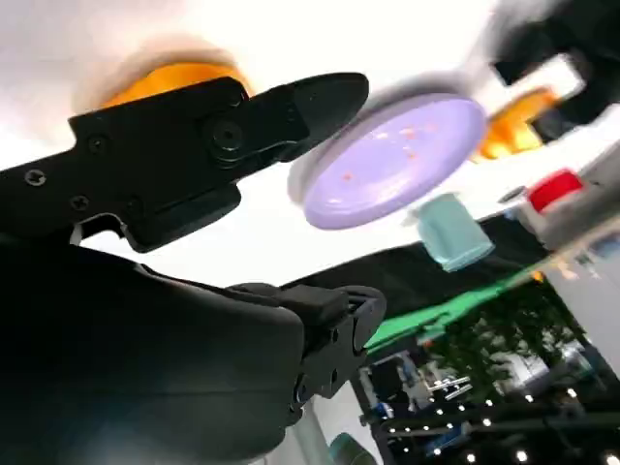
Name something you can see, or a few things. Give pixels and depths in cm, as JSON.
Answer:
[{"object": "teal mug", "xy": [449, 233], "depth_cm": 55.0}, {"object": "purple plate", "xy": [393, 160], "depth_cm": 39.7}]

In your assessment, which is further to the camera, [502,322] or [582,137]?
[502,322]

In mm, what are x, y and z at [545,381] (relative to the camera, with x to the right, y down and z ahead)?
(2580, 1603, 4124)

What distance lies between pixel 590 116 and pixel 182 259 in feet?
1.234

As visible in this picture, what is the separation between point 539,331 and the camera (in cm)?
376.6

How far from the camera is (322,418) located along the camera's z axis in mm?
1910

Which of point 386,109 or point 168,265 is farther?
point 168,265

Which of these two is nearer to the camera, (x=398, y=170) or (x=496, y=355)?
(x=398, y=170)

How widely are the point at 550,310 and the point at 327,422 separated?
2.934m

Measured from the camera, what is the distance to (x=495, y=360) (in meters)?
3.974

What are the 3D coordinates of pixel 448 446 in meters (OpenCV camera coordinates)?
(1.664, 2.558, 4.559)

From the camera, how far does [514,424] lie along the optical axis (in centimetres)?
424.6

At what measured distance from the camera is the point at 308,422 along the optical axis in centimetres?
171.7

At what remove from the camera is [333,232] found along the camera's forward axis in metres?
0.509

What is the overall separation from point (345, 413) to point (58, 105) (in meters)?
2.073

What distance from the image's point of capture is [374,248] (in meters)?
0.652

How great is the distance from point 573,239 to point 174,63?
1993 millimetres

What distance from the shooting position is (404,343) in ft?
4.763
